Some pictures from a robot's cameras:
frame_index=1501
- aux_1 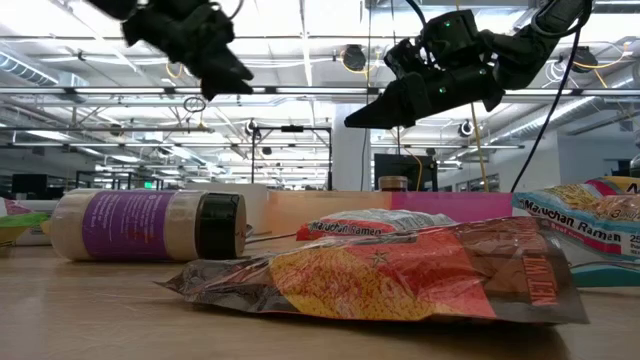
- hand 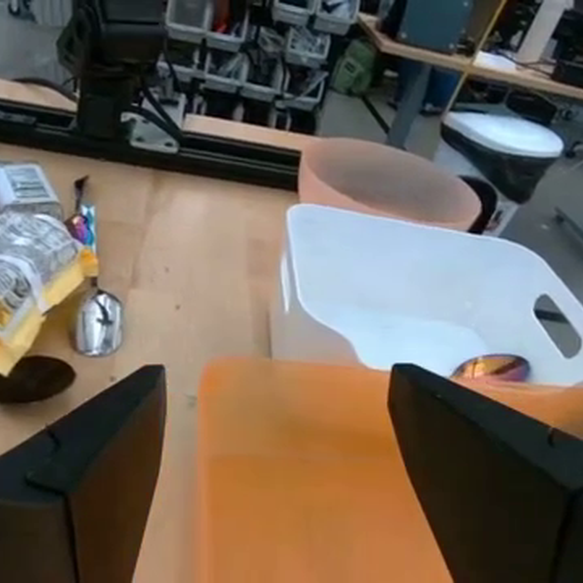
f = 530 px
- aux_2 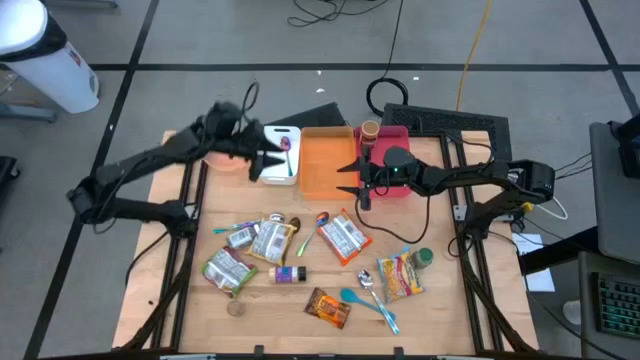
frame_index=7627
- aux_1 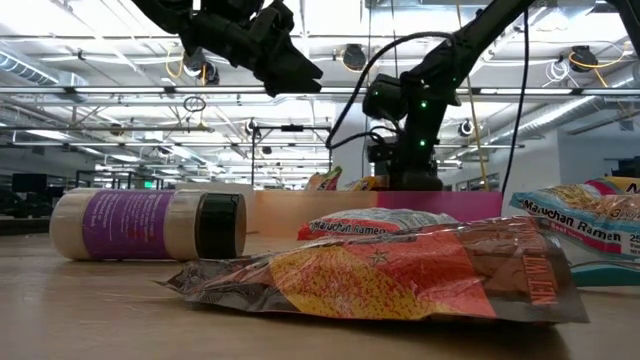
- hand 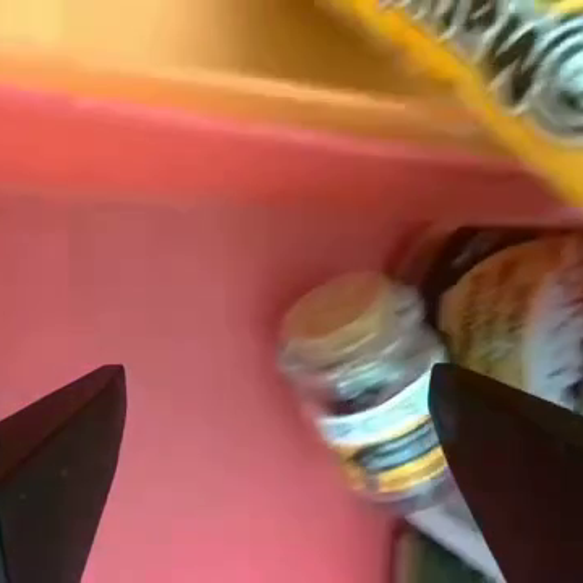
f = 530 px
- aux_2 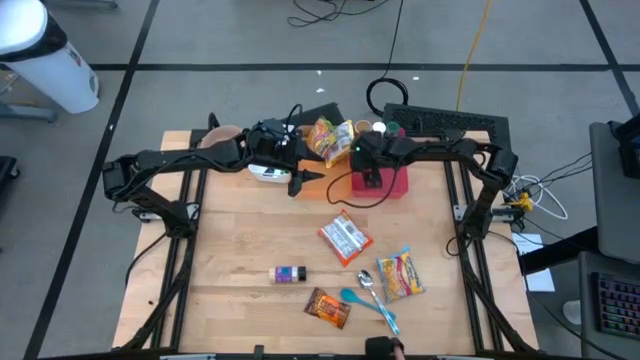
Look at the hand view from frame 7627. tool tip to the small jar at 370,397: 1 inch
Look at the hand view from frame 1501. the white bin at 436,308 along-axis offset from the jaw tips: 12 inches
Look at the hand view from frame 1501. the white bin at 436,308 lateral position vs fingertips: Right: 6 inches
